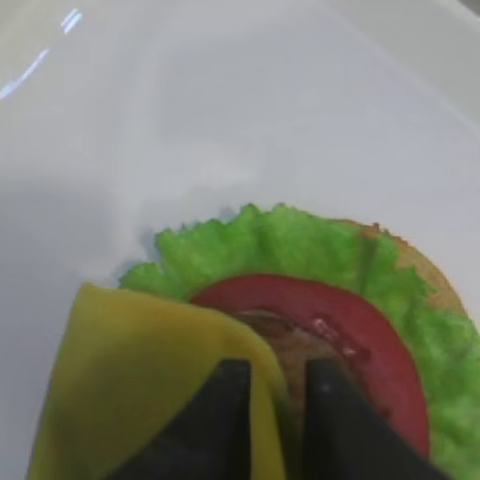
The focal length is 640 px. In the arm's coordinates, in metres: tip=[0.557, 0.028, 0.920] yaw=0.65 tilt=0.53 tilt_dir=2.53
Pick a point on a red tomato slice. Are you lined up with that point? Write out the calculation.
Red tomato slice: pixel (373, 340)
Going straight down, the gripper lands at: (320, 386)
Offset right in the picture ≈ 0.018 m
Offset up in the picture ≈ 0.014 m
Picture right, in the arm's axes = (cos(yaw), sin(yaw)) = (cos(0.65), sin(0.65)) = (0.796, 0.605)
Picture up, in the arm's axes = (-sin(yaw), cos(yaw)) = (-0.605, 0.796)
Move = offset right * picture right + offset up * picture up = 0.018 * (0.796, 0.605) + 0.014 * (-0.605, 0.796) = (0.006, 0.022) m
New position = tip + move = (0.557, 0.028) + (0.006, 0.022) = (0.563, 0.050) m
Distance to move = sqrt(0.006^2 + 0.022^2) = 0.023 m
Lined up (within 0.02 m)? 0.023 >= 0.02, so no
